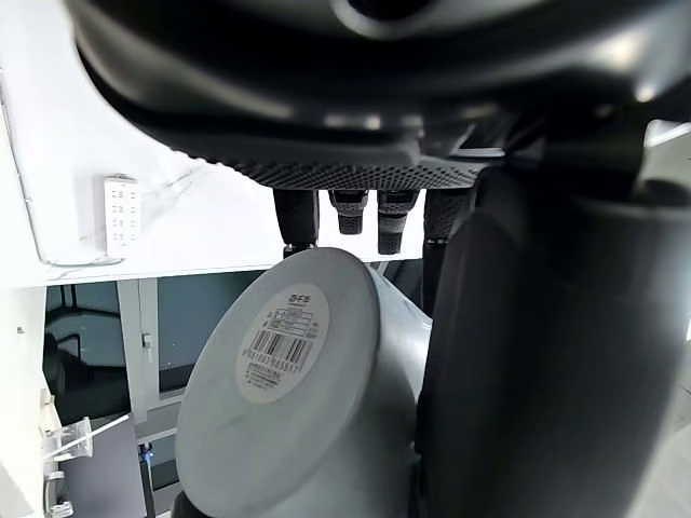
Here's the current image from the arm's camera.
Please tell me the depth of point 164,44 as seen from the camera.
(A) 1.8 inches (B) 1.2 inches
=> (A)
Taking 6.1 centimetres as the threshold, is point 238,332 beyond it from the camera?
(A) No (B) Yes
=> (B)
